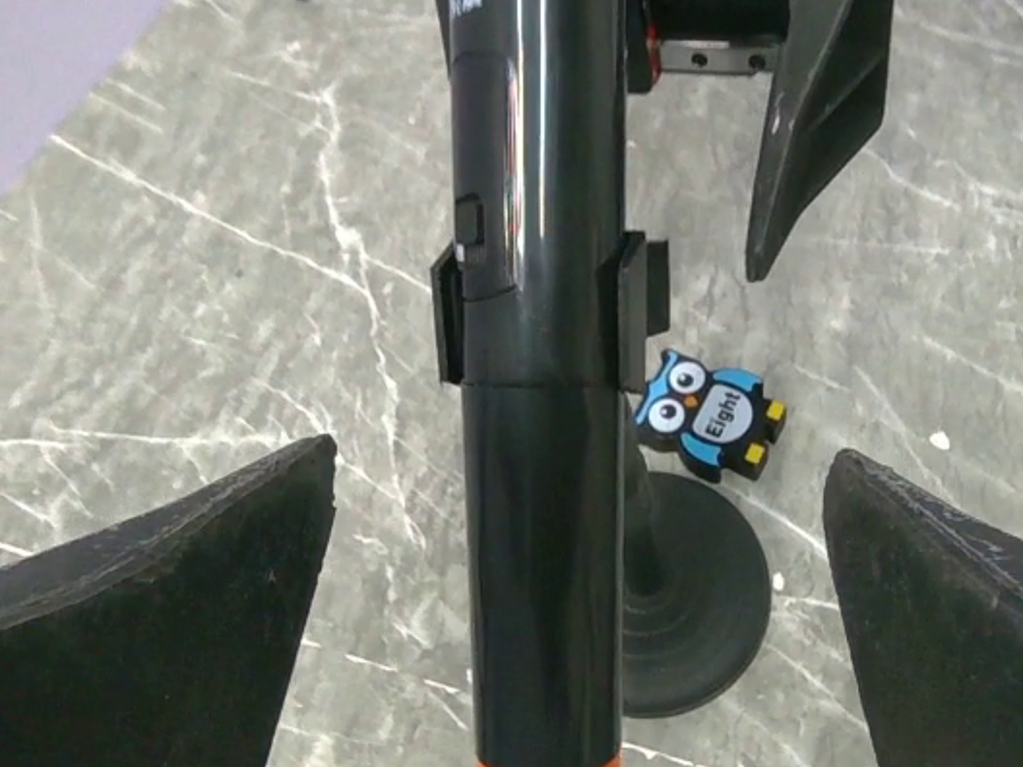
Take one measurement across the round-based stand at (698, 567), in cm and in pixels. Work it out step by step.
Physical span: about 9.8 cm
Opposite edges: (693, 708), (701, 485)
Span in the image = sqrt((701 - 693)^2 + (708 - 485)^2) = 223 px
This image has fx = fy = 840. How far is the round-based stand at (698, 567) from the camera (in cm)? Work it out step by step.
Distance = focal length * physical span / span in the image = 840 * 9.8 / 223 = 36.9 cm
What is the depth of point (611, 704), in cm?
17.8
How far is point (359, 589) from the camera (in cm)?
39.9
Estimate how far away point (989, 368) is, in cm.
42.1
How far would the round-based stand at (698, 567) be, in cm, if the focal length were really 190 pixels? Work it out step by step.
Distance = focal length * physical span / span in the image = 190 * 9.8 / 223 = 8.3 cm
